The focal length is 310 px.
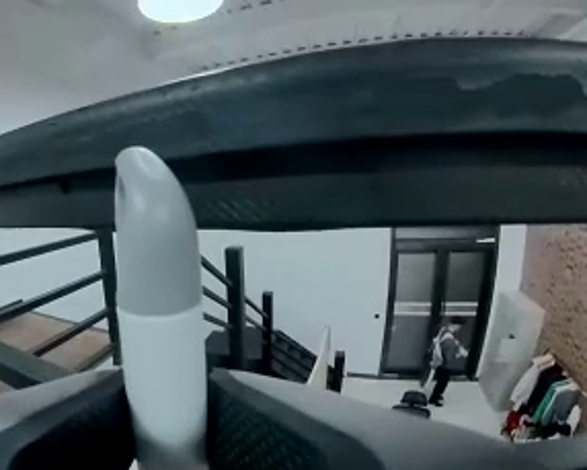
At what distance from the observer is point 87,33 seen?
218.5 cm

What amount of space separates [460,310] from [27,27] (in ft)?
23.81

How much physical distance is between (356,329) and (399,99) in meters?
5.83

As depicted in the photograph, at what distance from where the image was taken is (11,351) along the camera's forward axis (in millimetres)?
238

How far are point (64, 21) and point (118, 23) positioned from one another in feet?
2.84

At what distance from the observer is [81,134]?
131 millimetres

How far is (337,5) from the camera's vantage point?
10.316 feet

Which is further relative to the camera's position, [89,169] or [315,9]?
[315,9]

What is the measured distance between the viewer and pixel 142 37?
309.6cm

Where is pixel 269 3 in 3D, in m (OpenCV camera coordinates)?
(-0.094, -2.712, 3.190)

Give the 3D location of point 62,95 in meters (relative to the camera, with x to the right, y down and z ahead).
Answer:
(-1.889, -1.233, 1.983)

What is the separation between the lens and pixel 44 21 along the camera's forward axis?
1.66 meters

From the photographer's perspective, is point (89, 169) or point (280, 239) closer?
point (89, 169)

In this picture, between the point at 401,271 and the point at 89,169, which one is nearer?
the point at 89,169

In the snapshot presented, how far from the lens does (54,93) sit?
189.5 centimetres

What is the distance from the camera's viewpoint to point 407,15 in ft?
12.80

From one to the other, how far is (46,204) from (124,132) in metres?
0.09

